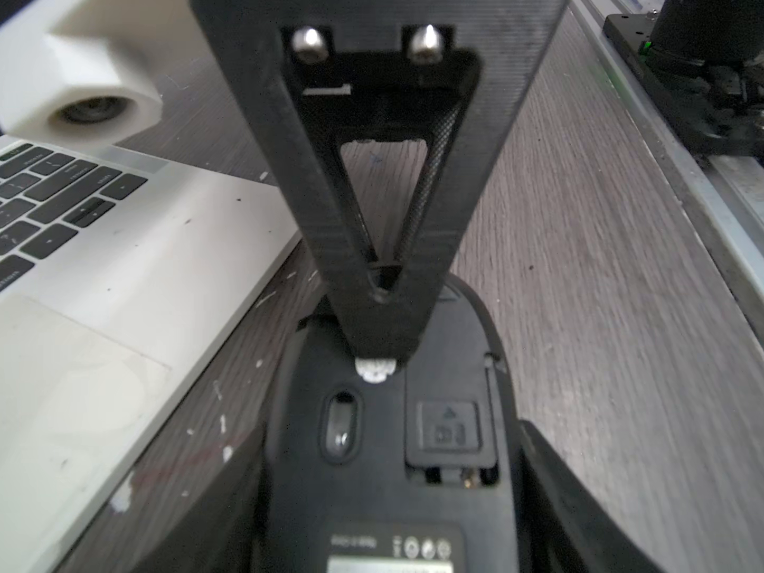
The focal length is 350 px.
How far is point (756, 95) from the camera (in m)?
0.208
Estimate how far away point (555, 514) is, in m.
0.067
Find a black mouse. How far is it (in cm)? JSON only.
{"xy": [380, 499], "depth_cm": 7.1}
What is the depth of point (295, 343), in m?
0.094
